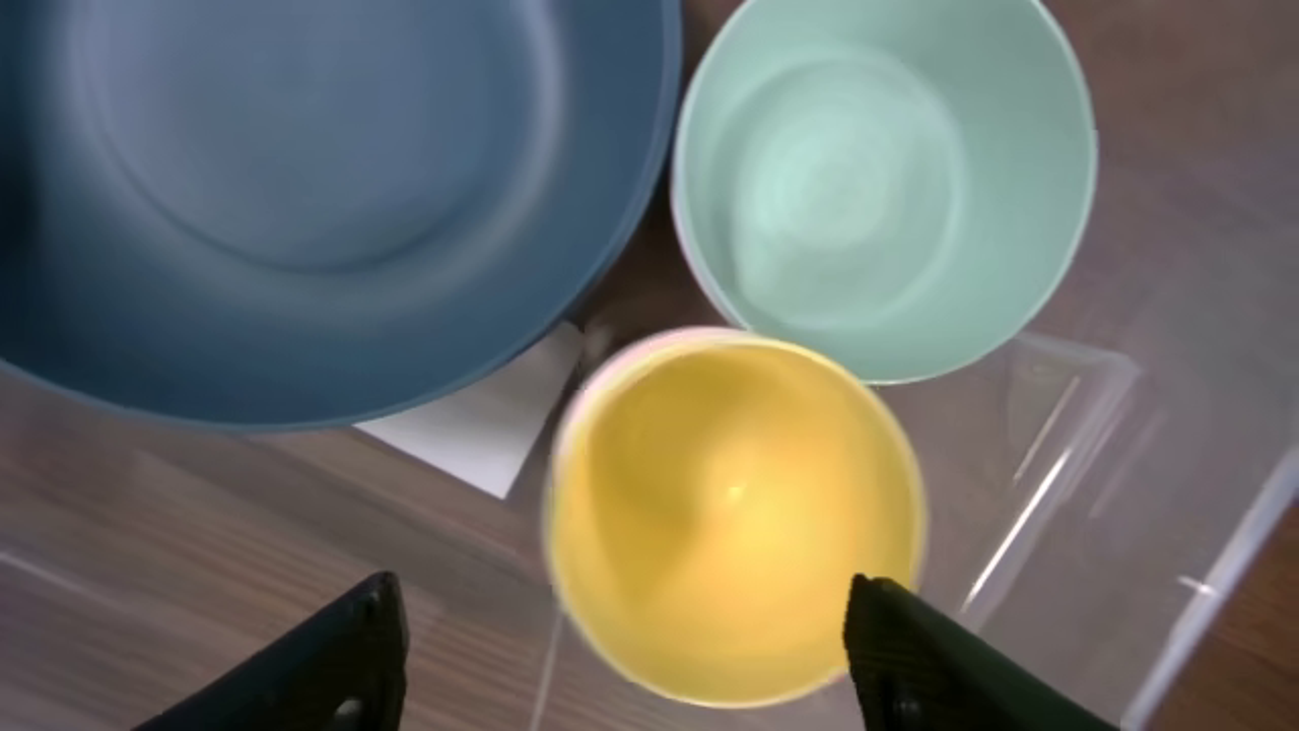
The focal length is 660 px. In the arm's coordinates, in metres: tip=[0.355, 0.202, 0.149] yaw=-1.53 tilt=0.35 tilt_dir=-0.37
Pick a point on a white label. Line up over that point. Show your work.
White label: pixel (477, 415)
Going straight down, the gripper lands at: (586, 409)
Offset right in the picture ≈ -0.040 m
Offset up in the picture ≈ -0.001 m
Picture right, in the arm's axes = (cos(yaw), sin(yaw)) = (cos(-1.53), sin(-1.53)) = (0.041, -0.999)
Picture up, in the arm's axes = (-sin(yaw), cos(yaw)) = (0.999, 0.041)
Move = offset right · picture right + offset up · picture up = -0.040 · (0.041, -0.999) + (-0.001) · (0.999, 0.041) = (-0.003, 0.040) m
New position = tip + move = (0.355, 0.202) + (-0.003, 0.040) = (0.352, 0.242) m
Length of the move = √((-0.003)² + 0.040²) = 0.040 m
Lined up before moving (within 0.02 m)? 0.040 ≥ 0.02, so no
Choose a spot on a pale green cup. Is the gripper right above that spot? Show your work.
Pale green cup: pixel (881, 183)
Going straight down, the gripper lands at: (586, 409)
Offset right in the picture ≈ 0.101 m
Offset up in the picture ≈ 0.082 m
Picture right, in the arm's axes = (cos(yaw), sin(yaw)) = (cos(-1.53), sin(-1.53)) = (0.041, -0.999)
Picture up, in the arm's axes = (-sin(yaw), cos(yaw)) = (0.999, 0.041)
Move = offset right · picture right + offset up · picture up = 0.101 · (0.041, -0.999) + 0.082 · (0.999, 0.041) = (0.086, -0.098) m
New position = tip + move = (0.355, 0.202) + (0.086, -0.098) = (0.441, 0.104) m
Length of the move = √(0.086² + (-0.098)²) = 0.130 m
Lined up (within 0.02 m)? 0.130 ≥ 0.02, so no
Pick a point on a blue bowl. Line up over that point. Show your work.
Blue bowl: pixel (305, 183)
Going straight down, the gripper lands at: (586, 409)
Offset right in the picture ≈ -0.089 m
Offset up in the picture ≈ 0.079 m
Picture right, in the arm's axes = (cos(yaw), sin(yaw)) = (cos(-1.53), sin(-1.53)) = (0.041, -0.999)
Picture up, in the arm's axes = (-sin(yaw), cos(yaw)) = (0.999, 0.041)
Move = offset right · picture right + offset up · picture up = -0.089 · (0.041, -0.999) + 0.079 · (0.999, 0.041) = (0.075, 0.092) m
New position = tip + move = (0.355, 0.202) + (0.075, 0.092) = (0.430, 0.294) m
Length of the move = √(0.075² + 0.092²) = 0.119 m
Lined up before moving (within 0.02 m)? 0.119 ≥ 0.02, so no
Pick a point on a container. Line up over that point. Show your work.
Container: pixel (1137, 468)
Going straight down, the gripper lands at: (586, 409)
Offset right in the picture ≈ 0.237 m
Offset up in the picture ≈ -0.031 m
Picture right, in the arm's axes = (cos(yaw), sin(yaw)) = (cos(-1.53), sin(-1.53)) = (0.041, -0.999)
Picture up, in the arm's axes = (-sin(yaw), cos(yaw)) = (0.999, 0.041)
Move = offset right · picture right + offset up · picture up = 0.237 · (0.041, -0.999) + (-0.031) · (0.999, 0.041) = (-0.021, -0.238) m
New position = tip + move = (0.355, 0.202) + (-0.021, -0.238) = (0.334, -0.036) m
Length of the move = √((-0.021)² + (-0.238)²) = 0.239 m
Lined up before moving (within 0.02 m)? 0.239 ≥ 0.02, so no
